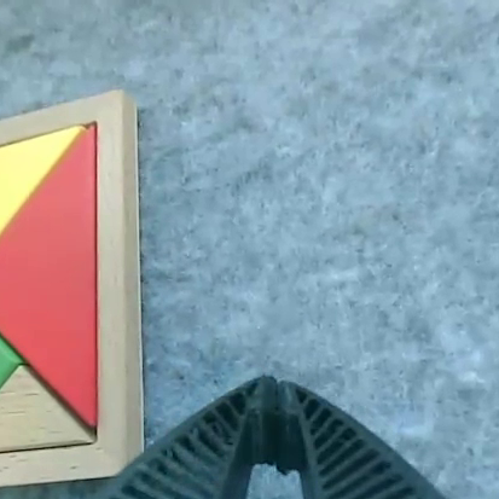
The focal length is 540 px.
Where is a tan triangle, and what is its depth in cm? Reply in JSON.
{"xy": [23, 417], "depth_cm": 15.6}
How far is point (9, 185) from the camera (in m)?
0.178
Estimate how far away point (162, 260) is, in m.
0.169
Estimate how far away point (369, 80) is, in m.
0.166
